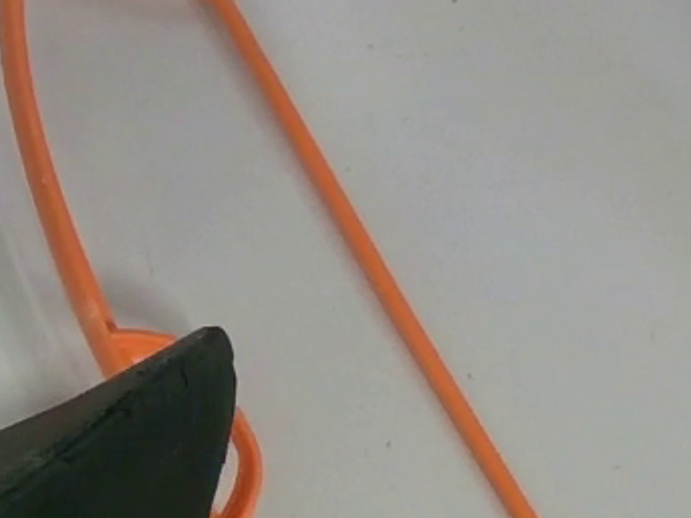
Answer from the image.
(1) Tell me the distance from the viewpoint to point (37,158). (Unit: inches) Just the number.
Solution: 9.9
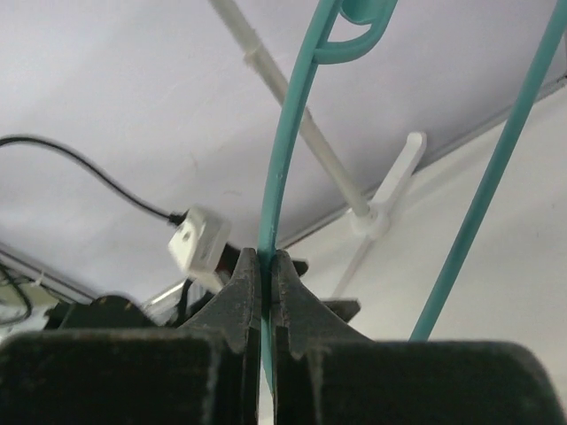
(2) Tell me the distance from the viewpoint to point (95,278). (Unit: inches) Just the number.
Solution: 31.8
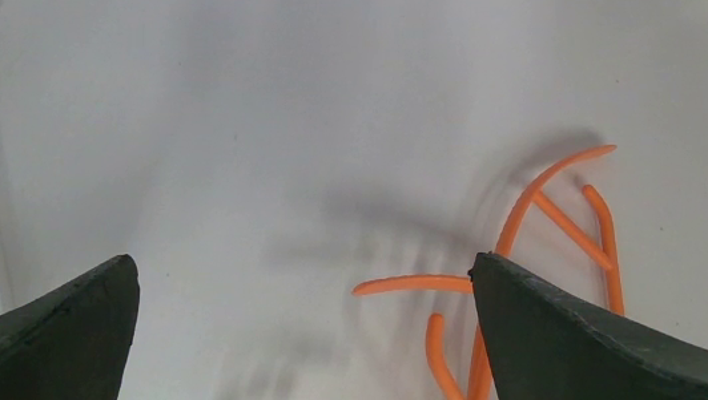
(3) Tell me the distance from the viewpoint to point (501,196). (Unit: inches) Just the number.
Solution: 12.6
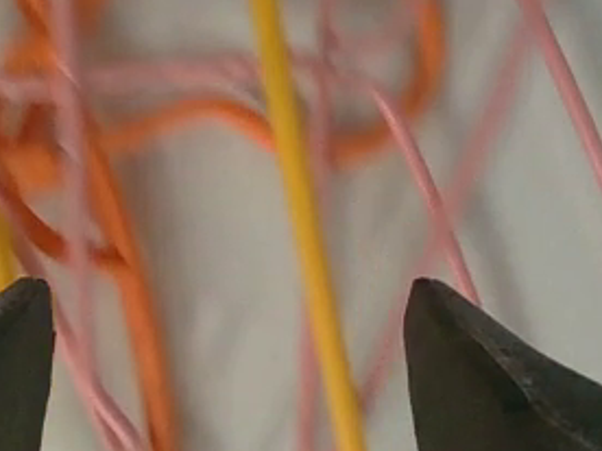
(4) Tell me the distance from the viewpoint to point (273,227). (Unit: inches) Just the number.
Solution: 9.4
